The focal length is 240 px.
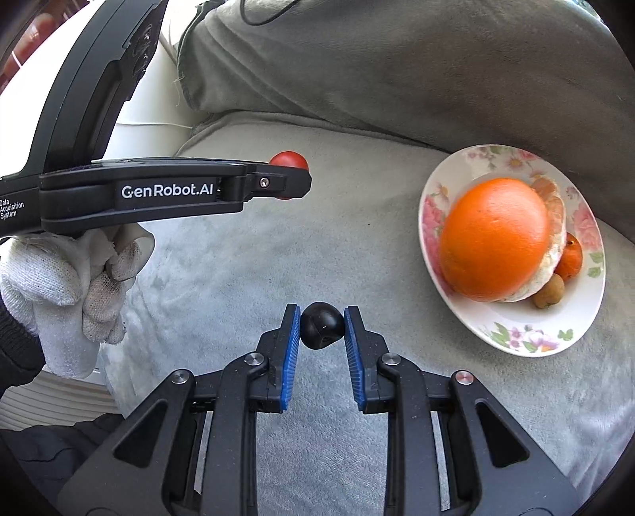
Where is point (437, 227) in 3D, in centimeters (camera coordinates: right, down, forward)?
(8.4, -1.7, 15.9)

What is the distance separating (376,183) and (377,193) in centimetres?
1.3

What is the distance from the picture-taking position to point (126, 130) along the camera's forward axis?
0.911ft

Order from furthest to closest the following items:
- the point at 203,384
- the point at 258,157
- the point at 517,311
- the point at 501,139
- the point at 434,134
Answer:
1. the point at 258,157
2. the point at 434,134
3. the point at 501,139
4. the point at 517,311
5. the point at 203,384

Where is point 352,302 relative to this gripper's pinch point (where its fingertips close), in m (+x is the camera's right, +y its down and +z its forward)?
(0.023, 0.001, 0.047)

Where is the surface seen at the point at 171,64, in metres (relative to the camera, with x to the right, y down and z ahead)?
(-0.266, -0.334, 0.281)

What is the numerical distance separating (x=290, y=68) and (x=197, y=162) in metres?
0.22

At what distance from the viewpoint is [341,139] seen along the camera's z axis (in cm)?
26.0

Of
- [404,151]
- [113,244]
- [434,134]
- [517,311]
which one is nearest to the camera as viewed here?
[113,244]

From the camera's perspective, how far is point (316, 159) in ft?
0.84

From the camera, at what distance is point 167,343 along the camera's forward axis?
20.2cm

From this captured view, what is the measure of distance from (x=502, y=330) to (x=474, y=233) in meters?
0.07

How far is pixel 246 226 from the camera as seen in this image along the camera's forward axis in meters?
0.24

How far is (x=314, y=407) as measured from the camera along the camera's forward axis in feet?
0.48

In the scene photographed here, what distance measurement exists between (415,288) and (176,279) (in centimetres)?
23.8

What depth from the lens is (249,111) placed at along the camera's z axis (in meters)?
0.33

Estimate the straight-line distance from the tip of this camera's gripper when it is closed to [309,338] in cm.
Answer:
2.0

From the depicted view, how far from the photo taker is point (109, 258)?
0.09 m

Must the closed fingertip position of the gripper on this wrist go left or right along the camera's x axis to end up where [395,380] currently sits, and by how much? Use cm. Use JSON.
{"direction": "right", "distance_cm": 2.4}

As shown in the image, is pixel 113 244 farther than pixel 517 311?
No

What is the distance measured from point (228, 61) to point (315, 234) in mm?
272

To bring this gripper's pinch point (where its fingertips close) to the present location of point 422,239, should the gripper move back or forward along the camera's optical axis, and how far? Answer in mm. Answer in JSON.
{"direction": "forward", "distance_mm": 21}

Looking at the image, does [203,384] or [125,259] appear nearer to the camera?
[203,384]

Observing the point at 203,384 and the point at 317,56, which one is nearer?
the point at 203,384

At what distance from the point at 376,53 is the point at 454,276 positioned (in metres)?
0.18

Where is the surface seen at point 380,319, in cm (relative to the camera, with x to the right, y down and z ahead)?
(4.3, 4.9, 16.4)

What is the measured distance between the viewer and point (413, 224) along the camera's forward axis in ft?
0.62
